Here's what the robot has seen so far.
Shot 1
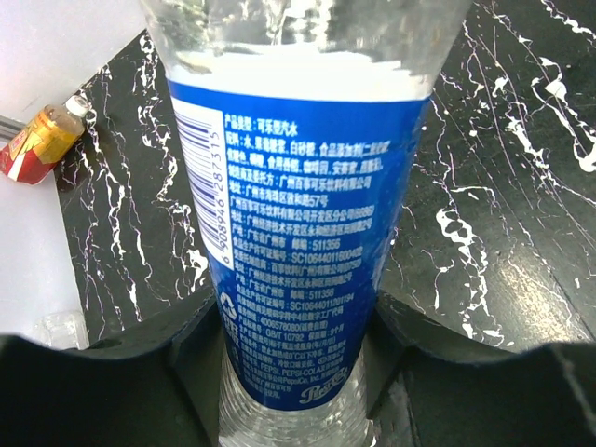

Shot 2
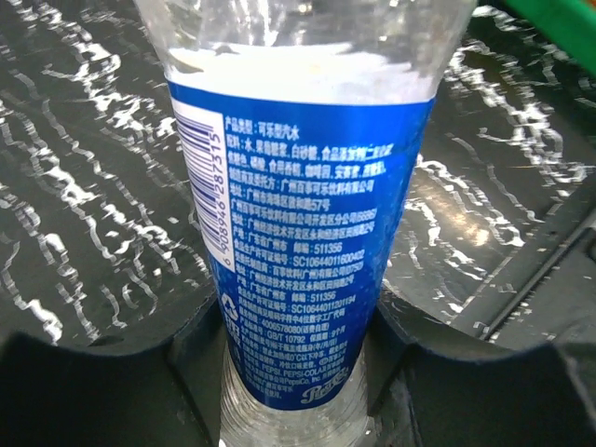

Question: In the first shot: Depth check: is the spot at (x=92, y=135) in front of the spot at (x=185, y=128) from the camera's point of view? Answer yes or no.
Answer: No.

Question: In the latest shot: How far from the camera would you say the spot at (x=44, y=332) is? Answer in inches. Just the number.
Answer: 15.1

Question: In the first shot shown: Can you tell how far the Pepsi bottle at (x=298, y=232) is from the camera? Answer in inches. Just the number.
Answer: 2.7

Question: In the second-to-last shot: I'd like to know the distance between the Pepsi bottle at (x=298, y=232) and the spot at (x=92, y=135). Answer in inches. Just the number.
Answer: 26.6

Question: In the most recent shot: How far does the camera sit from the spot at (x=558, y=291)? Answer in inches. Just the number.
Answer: 15.6

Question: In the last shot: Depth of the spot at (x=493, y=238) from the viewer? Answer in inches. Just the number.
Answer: 16.1

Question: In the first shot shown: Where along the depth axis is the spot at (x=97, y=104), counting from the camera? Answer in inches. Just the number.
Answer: 24.6

